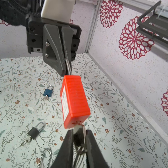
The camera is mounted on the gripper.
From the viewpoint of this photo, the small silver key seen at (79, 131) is 0.089 meters away.
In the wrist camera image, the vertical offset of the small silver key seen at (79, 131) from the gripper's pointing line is 0.008 meters up.
